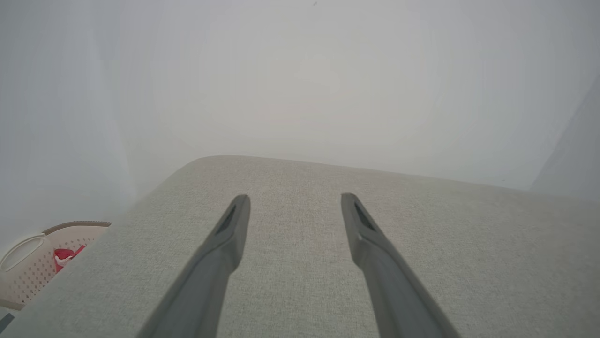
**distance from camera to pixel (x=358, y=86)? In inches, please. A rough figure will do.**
24 in

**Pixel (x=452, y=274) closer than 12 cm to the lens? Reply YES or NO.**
NO

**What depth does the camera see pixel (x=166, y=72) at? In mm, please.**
617 mm

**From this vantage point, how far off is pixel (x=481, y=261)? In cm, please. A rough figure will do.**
29 cm

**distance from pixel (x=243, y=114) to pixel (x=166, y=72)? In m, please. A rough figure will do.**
0.23 m

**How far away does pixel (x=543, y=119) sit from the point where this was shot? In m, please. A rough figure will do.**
0.62 m

